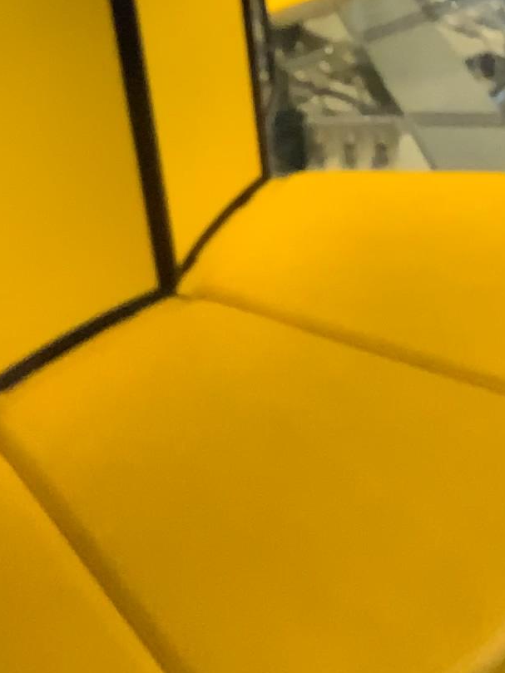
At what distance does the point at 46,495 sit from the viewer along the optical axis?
1.30 metres

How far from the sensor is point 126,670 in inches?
44.2

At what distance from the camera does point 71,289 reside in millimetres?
1492

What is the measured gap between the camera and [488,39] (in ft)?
7.29

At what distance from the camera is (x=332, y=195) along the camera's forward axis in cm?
170

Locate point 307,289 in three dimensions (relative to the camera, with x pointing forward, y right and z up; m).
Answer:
(1.54, 0.06, 0.05)

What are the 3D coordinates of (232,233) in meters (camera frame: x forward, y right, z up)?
(1.66, -0.02, 0.13)

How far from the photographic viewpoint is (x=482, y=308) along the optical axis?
147 centimetres

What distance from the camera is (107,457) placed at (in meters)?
1.34

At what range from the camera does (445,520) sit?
122cm

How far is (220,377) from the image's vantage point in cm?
143
